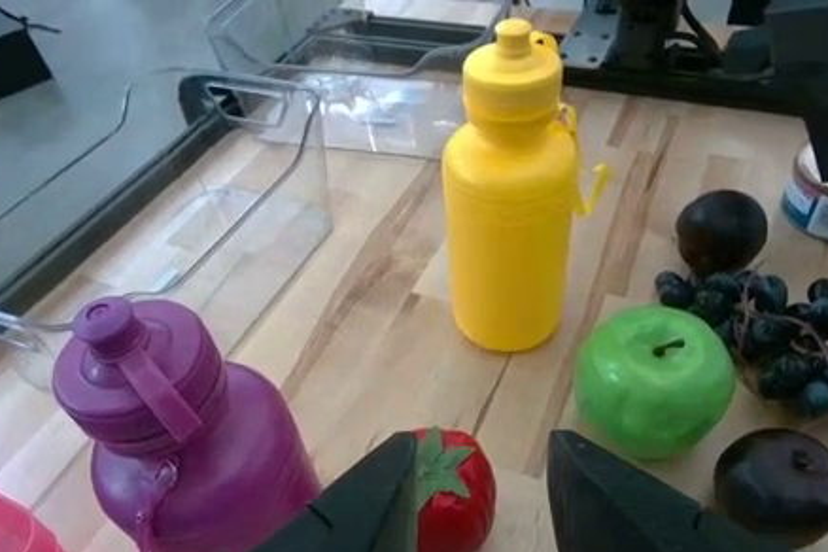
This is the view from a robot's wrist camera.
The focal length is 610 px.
**Checking alignment with the purple bottle at [180, 445]: does the arm go left or right?**
Left.

**Tell me how much farther the gripper must advance to line up with the purple bottle at [180, 445].**
Roughly 6.6 cm.

**How far ahead of the fingertips is the red strawberry at [450, 496], measured along the gripper's pointing direction?**
Roughly 13.9 cm.

